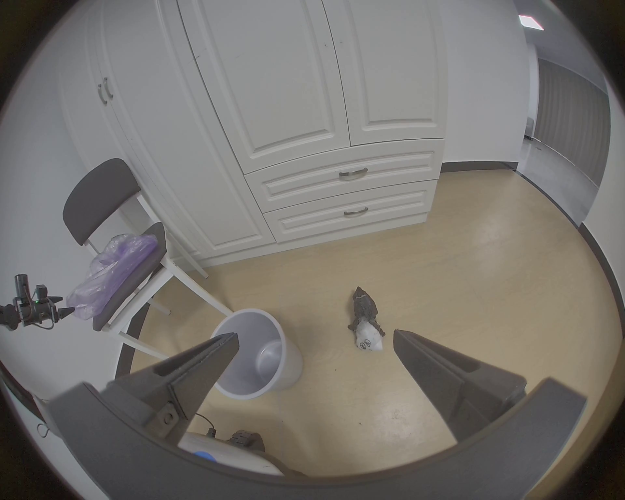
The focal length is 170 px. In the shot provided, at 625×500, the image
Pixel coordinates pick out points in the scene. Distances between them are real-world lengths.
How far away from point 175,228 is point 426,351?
99.4 centimetres

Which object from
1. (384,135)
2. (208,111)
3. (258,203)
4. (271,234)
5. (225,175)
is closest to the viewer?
(208,111)

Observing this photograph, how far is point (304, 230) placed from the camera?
2.603 feet

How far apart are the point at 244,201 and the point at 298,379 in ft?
2.265

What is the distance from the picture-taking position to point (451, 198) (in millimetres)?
898

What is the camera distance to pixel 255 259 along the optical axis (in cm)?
90.9

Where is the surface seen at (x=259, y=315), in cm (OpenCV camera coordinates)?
(-14.1, 17.3, 42.7)

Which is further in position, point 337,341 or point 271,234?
point 271,234

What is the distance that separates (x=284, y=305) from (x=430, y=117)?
0.924 m

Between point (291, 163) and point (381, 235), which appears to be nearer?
point (291, 163)

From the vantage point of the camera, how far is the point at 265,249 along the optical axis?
879 millimetres

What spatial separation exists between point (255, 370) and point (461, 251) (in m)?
1.006

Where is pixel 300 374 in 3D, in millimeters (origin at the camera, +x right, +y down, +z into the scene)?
(-39, 402, 476)

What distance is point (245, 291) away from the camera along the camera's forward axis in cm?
77.8

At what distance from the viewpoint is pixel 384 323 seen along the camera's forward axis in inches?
21.39

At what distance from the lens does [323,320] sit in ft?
1.988

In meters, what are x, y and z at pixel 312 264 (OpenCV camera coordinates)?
(0.003, 0.065, 0.800)

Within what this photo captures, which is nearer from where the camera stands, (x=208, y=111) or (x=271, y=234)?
(x=208, y=111)

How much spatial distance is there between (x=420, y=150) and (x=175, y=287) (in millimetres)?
1500

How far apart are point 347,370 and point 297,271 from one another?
46.7 centimetres

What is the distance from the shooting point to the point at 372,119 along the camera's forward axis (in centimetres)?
45.6

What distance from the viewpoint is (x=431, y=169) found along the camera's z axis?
0.578 m

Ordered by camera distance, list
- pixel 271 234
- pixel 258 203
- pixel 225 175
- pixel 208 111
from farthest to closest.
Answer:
pixel 271 234 > pixel 258 203 > pixel 225 175 > pixel 208 111
